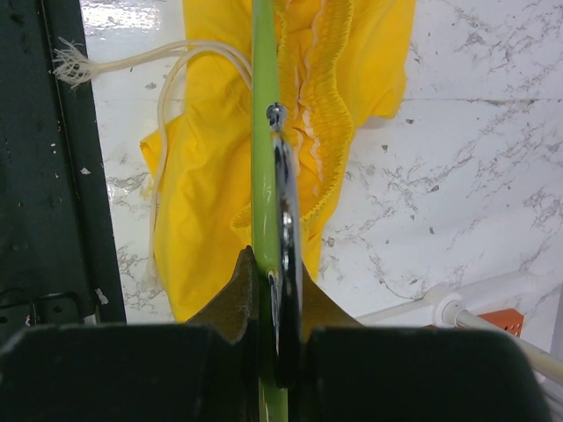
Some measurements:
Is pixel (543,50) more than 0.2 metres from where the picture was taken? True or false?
True.
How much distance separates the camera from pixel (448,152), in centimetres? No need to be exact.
About 44 centimetres.
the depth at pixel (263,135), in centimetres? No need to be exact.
About 13 centimetres.
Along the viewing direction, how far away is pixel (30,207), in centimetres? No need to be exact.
About 28 centimetres.
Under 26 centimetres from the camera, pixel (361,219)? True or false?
False.
